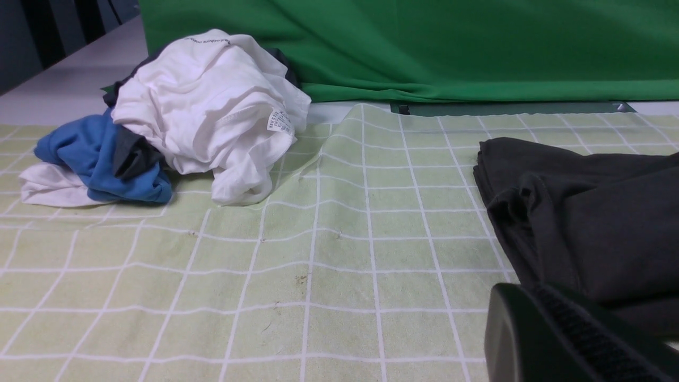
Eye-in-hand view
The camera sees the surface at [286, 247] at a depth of 15 inches.
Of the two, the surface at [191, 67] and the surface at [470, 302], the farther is the surface at [191, 67].
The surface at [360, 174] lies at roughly 18 inches from the camera.
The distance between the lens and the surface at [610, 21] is 23 inches.
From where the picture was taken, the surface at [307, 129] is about 22 inches away.
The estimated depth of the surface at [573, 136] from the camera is 21 inches.
